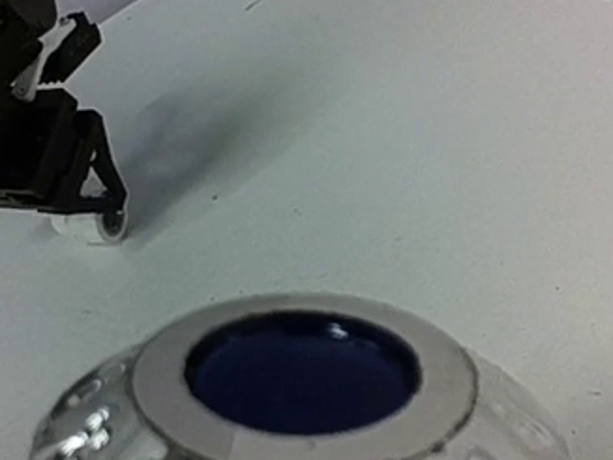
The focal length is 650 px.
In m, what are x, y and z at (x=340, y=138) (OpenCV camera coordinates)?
(0.024, -0.066, 0.463)

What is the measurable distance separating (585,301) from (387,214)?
0.135 meters

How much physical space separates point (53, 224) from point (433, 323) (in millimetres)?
286

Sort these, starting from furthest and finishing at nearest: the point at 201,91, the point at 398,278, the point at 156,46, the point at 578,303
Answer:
1. the point at 156,46
2. the point at 201,91
3. the point at 398,278
4. the point at 578,303

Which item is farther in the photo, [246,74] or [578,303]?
[246,74]

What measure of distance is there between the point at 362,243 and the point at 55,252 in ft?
0.745

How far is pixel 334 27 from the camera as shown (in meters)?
0.558

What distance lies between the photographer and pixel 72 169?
0.363 m

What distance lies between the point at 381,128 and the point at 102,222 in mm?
209

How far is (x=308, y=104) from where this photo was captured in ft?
1.622

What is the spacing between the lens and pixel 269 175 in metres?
0.453

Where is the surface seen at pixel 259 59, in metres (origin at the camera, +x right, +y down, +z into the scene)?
(-0.041, -0.150, 0.554)

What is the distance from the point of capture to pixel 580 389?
0.303 metres

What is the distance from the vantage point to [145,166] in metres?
0.493

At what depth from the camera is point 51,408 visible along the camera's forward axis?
0.365m

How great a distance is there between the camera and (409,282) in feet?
1.213

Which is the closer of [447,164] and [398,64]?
[447,164]

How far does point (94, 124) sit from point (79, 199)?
0.047 metres

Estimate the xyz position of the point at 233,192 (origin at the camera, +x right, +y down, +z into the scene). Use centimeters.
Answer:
(-5.1, -2.6, 45.0)

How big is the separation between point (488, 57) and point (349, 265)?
22.2cm

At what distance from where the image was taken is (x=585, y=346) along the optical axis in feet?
1.039

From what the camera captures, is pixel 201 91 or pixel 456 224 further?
pixel 201 91

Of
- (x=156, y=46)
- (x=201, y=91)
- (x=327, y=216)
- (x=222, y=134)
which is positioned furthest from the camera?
(x=156, y=46)
